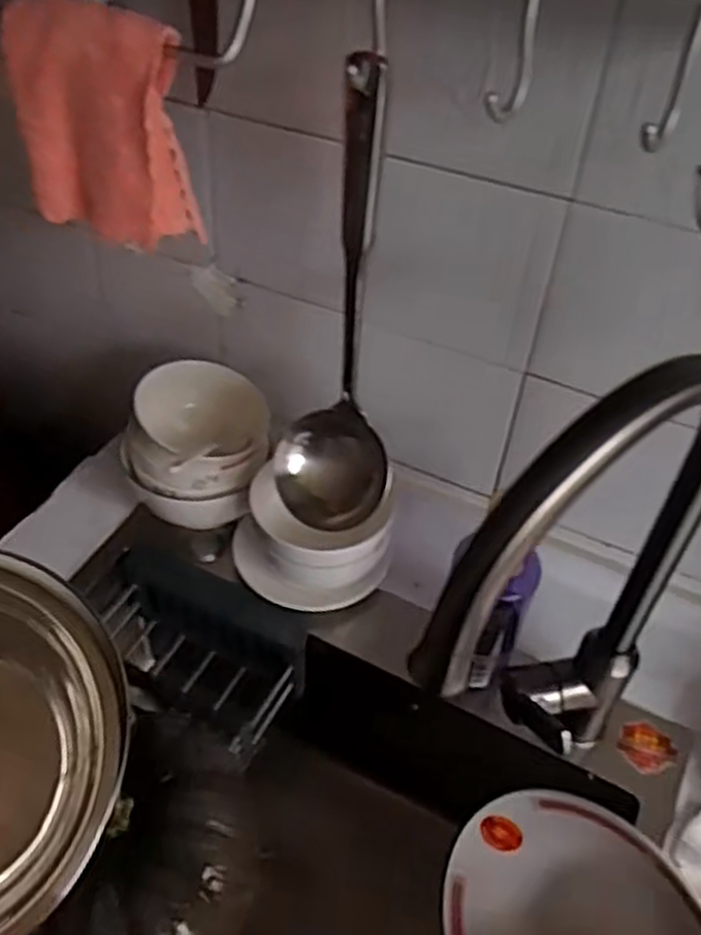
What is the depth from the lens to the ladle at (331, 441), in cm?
56.2
